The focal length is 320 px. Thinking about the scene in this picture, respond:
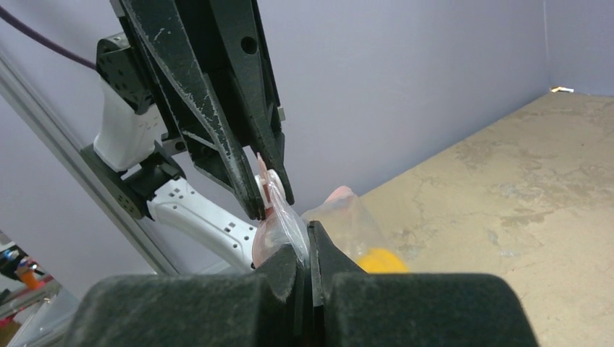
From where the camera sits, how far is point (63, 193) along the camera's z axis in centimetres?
68.5

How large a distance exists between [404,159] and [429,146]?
0.071m

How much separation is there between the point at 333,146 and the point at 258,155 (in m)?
0.575

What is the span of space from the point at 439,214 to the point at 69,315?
1024mm

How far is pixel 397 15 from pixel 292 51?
0.236 metres

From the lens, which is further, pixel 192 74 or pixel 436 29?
pixel 436 29

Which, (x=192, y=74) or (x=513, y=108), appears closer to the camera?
(x=192, y=74)

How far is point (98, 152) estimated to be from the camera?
43.6 cm

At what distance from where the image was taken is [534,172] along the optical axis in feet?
1.831

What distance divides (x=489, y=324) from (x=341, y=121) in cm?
68.3

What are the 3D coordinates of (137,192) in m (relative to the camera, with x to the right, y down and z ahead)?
(-0.251, 0.022, 0.446)

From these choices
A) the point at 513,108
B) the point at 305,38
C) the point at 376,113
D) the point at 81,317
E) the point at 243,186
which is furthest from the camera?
the point at 513,108

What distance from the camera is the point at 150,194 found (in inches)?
17.83

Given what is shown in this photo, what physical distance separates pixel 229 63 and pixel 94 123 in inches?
21.84

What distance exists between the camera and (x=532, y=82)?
786 mm

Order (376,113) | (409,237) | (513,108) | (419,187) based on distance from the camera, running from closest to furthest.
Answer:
(409,237) < (419,187) < (376,113) < (513,108)

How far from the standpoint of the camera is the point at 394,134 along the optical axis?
0.740m

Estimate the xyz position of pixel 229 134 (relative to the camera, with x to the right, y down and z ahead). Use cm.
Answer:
(-3.7, -2.0, 14.1)

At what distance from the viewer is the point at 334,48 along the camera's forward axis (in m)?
0.643

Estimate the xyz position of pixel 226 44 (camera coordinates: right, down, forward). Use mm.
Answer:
(-42, -64, 151)

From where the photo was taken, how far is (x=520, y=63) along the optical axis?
0.762 metres

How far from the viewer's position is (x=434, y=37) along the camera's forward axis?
688 mm

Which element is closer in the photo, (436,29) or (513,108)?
(436,29)
